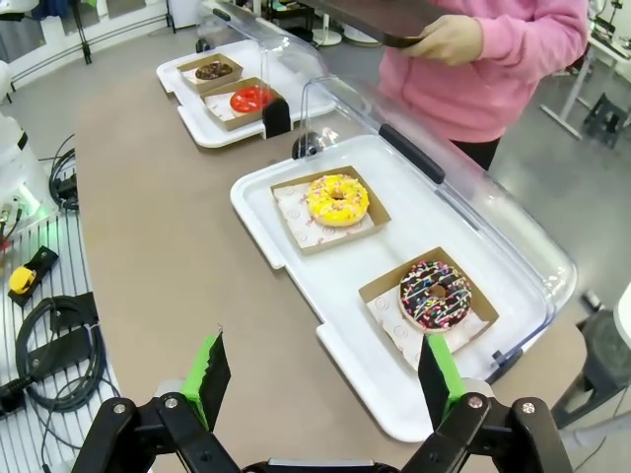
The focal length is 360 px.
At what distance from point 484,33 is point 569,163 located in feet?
8.140

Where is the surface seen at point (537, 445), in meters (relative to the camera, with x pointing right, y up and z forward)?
(0.056, -0.051, 0.067)

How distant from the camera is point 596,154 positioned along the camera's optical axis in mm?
2310

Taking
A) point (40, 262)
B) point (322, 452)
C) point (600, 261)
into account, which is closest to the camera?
point (322, 452)

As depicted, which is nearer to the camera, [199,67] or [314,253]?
[314,253]

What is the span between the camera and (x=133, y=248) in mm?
503

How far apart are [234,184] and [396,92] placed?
1.494 ft

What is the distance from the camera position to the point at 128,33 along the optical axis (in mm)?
3217

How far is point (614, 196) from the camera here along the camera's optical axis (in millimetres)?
2020

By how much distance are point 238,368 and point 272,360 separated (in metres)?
0.043

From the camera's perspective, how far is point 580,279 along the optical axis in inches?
63.10

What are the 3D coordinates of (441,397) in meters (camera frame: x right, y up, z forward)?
(0.040, -0.049, 0.103)

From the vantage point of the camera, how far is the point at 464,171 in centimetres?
35.5

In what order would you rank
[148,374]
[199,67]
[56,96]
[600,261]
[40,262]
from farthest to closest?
1. [56,96]
2. [600,261]
3. [199,67]
4. [40,262]
5. [148,374]

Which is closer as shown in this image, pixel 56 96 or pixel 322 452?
pixel 322 452

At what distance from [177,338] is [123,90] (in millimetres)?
739

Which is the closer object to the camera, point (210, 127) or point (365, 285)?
point (365, 285)

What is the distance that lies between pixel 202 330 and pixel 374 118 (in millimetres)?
333

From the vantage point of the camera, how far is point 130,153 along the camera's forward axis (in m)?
0.640

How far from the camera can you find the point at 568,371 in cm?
40.2

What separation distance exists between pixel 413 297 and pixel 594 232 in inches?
85.59

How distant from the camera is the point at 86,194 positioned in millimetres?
572

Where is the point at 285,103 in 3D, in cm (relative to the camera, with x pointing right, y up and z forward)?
(-5.7, 26.2, 63.1)
